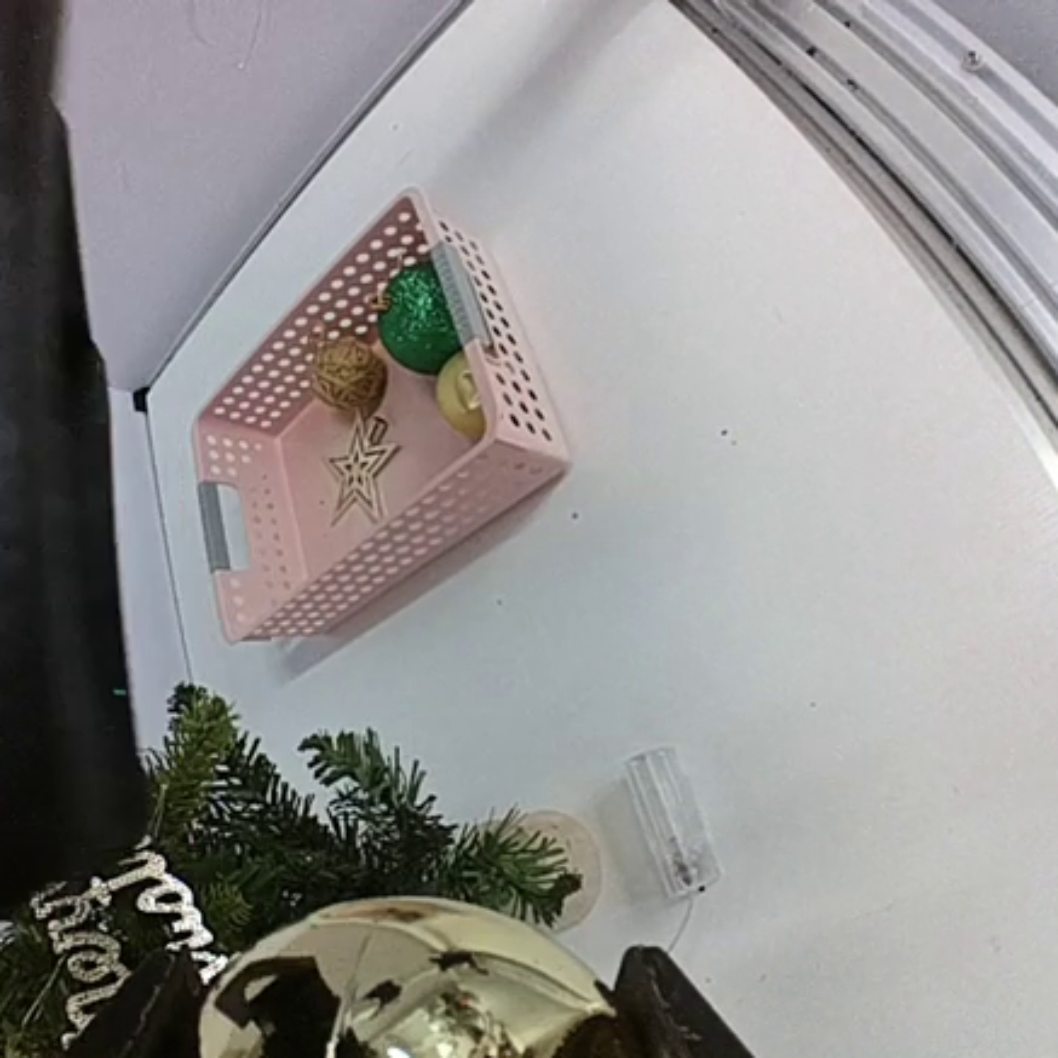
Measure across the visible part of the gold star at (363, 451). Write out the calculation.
Real span ~ 7.1 cm
Opposite edges: (351, 508), (371, 418)
Span in the image = sqrt((371 - 351)**2 + (508 - 418)**2) = 92 px
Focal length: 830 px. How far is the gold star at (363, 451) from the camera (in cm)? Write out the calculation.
Distance from the camera = focal length * real span / span in the image = 830 * 7.1 / 92 = 64.1 cm
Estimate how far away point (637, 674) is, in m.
0.446
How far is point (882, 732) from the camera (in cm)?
34.1
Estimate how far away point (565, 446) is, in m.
0.491
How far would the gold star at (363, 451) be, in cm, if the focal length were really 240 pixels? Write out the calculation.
Distance from the camera = focal length * real span / span in the image = 240 * 7.1 / 92 = 18.5 cm
